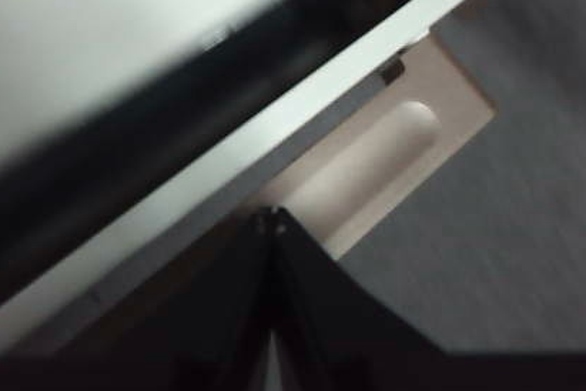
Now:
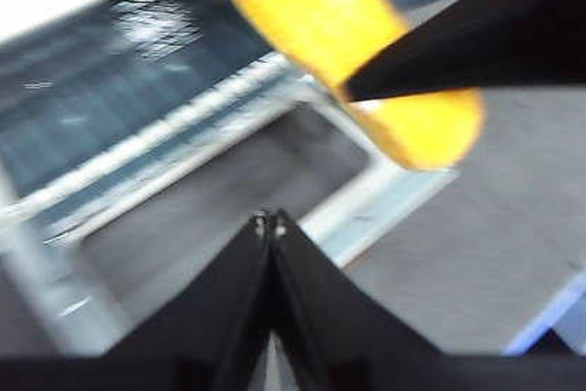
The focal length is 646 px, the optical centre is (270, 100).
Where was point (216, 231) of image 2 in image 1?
hidden
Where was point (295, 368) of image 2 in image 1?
on the gripper
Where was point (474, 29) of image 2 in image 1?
moved
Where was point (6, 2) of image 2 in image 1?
out of view
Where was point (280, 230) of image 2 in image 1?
on the gripper
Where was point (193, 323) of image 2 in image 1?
on the gripper
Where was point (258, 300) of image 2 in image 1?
on the gripper
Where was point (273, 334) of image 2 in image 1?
on the gripper
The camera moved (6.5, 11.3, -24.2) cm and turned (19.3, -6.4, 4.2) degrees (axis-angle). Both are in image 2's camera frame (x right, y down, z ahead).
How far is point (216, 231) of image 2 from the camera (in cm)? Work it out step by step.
In image 1: hidden, so can't triangulate
Estimated depth ~ 49.2 cm
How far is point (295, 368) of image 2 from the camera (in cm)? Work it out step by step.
In image 1: it moves with the camera, so can't triangulate
Estimated depth ~ 9.5 cm
